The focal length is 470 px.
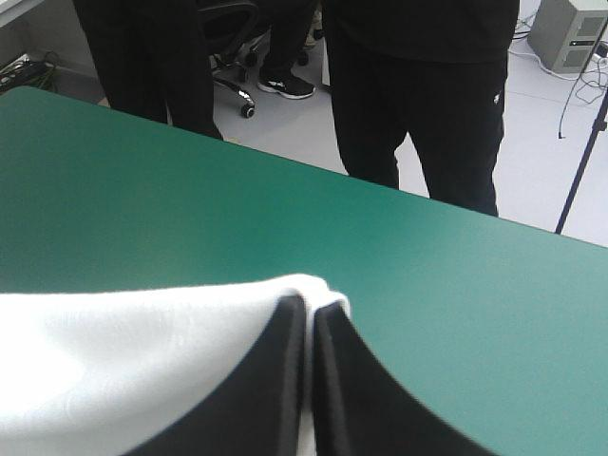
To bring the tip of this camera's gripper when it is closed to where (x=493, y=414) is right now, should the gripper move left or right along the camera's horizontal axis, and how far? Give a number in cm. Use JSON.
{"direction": "right", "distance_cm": 19.6}

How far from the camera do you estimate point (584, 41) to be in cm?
220.7

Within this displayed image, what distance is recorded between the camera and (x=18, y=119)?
0.83 meters

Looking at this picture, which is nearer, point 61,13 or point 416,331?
point 416,331

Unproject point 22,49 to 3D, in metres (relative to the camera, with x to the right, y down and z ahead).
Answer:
(-1.337, -0.744, 2.256)

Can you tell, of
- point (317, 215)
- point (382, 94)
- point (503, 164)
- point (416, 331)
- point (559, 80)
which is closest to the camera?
point (416, 331)

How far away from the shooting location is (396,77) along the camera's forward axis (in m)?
0.90

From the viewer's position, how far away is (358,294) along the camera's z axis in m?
0.59

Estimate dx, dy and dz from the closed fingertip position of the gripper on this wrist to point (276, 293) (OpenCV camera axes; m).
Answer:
(-0.009, -0.005, 0.022)

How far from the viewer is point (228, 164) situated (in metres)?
0.75

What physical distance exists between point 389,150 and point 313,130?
0.90m

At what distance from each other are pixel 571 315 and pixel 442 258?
0.16 metres

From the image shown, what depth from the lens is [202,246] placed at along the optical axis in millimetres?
642

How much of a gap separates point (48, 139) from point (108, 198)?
0.638 ft

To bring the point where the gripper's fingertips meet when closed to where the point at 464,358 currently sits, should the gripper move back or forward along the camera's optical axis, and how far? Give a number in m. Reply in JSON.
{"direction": "forward", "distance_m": 0.410}

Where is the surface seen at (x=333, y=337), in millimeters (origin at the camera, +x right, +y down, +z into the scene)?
(6, 27, 95)

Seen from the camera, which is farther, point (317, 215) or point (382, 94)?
point (382, 94)

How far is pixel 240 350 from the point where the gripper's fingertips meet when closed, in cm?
4.1

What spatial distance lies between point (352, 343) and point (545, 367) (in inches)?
20.70

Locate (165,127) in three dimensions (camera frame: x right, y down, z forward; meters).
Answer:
(-0.239, -0.136, 0.818)

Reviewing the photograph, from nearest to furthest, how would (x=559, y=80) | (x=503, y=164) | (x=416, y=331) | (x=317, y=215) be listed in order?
(x=416, y=331) < (x=317, y=215) < (x=503, y=164) < (x=559, y=80)

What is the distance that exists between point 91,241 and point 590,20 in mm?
2335

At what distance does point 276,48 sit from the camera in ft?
6.57

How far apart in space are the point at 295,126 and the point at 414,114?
1171 millimetres

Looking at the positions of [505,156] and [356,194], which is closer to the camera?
[356,194]

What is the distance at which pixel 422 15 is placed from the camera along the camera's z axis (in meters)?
0.79

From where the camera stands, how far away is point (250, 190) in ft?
2.35
